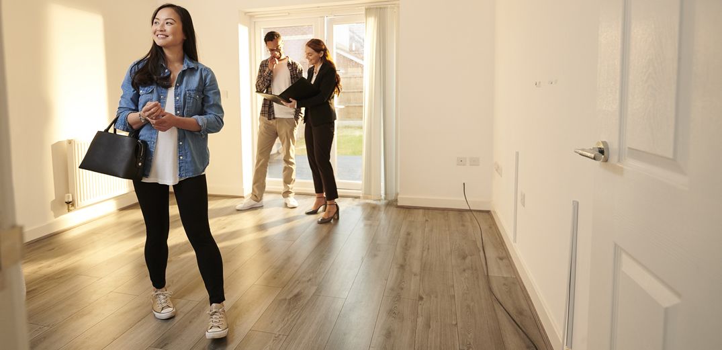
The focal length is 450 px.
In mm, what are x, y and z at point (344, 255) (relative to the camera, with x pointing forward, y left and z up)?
(2990, 111, -530)

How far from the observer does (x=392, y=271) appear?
2.72m

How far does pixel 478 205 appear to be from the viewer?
4.31 m

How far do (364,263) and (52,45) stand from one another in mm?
2964

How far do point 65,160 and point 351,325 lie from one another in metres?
2.96

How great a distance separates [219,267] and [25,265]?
170 cm

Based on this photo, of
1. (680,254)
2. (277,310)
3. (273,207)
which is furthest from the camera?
(273,207)

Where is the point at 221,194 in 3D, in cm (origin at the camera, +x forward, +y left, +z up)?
(502, 154, -22)

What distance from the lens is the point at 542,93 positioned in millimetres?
2229

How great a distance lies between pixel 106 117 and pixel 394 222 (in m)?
2.80

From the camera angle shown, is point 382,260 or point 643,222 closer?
point 643,222

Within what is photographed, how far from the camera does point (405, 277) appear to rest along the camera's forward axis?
2613 millimetres

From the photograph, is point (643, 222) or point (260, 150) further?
point (260, 150)

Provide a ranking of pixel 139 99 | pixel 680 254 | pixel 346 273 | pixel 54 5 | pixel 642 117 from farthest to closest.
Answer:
pixel 54 5 → pixel 346 273 → pixel 139 99 → pixel 642 117 → pixel 680 254

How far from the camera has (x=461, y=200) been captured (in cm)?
436

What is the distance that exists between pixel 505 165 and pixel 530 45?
1.12 meters

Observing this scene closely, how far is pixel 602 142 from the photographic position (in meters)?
1.07

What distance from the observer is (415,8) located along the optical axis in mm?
4250

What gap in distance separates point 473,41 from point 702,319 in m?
3.81

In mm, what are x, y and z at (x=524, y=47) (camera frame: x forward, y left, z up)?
(2709, -973, 761)

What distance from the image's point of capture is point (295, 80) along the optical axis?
4.15 meters

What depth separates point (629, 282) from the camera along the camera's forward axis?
932 millimetres

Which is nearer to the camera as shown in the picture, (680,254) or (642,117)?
(680,254)
